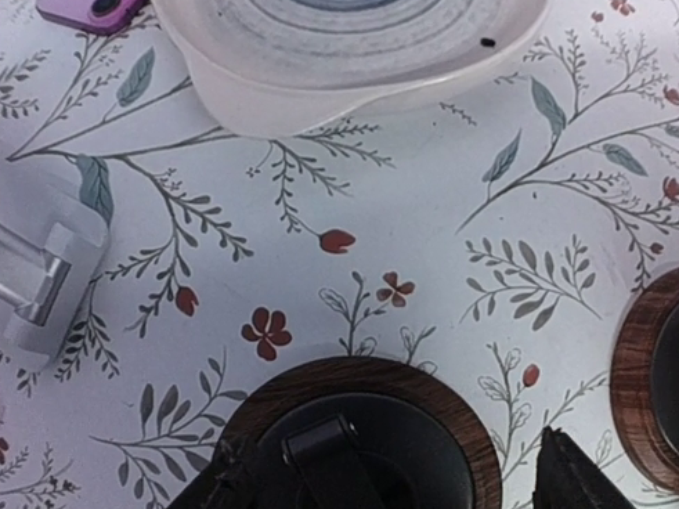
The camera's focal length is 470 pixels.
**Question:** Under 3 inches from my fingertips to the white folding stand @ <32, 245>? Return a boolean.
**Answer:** false

